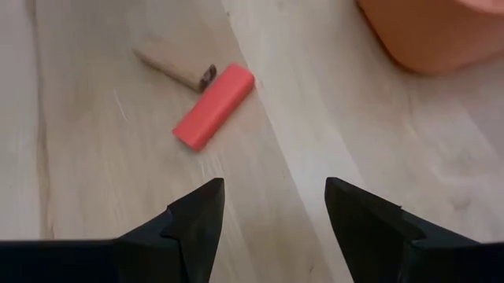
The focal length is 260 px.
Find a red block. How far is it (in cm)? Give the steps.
Position in the image: (223, 97)
Endpoints: (184, 142), (246, 69)
Size in pixels = √((246 - 184)² + (142 - 69)²) = 96 px
Real size ≈ 7.5 cm
Distance from the camera = focal length × real size / size in pixels = 260 × 7.5 / 96 = 20.3 cm
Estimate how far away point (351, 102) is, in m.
0.199
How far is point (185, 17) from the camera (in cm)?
24.3
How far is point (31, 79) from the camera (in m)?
0.241
